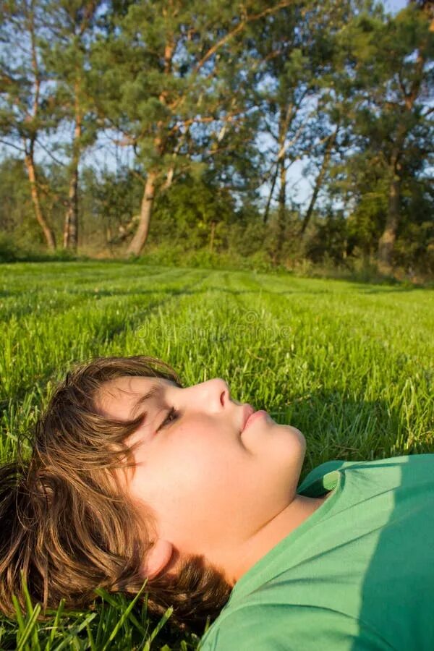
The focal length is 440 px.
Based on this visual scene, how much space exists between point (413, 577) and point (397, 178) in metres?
23.3

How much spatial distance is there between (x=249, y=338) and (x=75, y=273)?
814 centimetres

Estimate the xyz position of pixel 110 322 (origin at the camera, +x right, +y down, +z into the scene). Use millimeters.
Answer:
(-865, -26, 3537)

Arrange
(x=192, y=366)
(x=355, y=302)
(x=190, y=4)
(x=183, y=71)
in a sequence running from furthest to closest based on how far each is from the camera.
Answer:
(x=183, y=71) → (x=190, y=4) → (x=355, y=302) → (x=192, y=366)

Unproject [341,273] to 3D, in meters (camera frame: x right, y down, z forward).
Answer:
(6.33, -2.68, 22.27)

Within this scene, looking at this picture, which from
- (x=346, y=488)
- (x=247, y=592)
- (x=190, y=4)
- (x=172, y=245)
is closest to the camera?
(x=247, y=592)

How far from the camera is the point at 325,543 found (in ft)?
3.12

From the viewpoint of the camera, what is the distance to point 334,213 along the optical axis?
29734 mm

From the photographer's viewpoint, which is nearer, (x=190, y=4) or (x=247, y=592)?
(x=247, y=592)

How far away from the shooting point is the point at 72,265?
45.7 feet

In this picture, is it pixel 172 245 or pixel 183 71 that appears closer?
pixel 183 71

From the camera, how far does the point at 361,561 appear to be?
0.85 metres

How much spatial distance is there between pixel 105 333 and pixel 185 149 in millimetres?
23295

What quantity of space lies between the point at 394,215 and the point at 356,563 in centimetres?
2344

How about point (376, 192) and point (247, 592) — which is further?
point (376, 192)

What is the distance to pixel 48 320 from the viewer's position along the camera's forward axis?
3410mm

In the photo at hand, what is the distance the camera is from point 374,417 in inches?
73.0

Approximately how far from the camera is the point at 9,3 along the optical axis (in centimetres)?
2156

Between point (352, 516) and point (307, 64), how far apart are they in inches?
1078

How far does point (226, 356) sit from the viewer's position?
2439 mm

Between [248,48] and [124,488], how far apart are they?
26.6 m

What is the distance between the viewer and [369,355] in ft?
9.26

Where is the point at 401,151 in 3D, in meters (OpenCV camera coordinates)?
(8.72, -8.24, 20.66)
